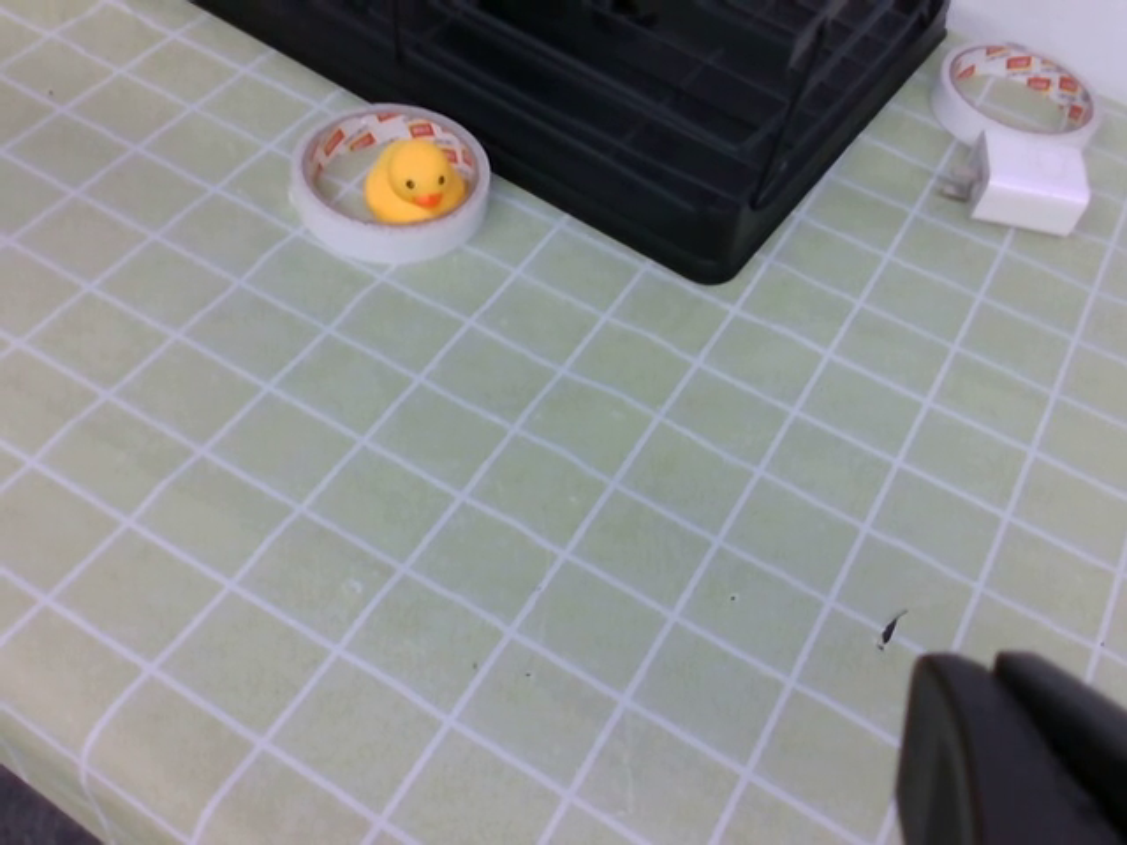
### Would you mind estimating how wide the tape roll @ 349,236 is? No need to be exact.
Approx. 0.09 m

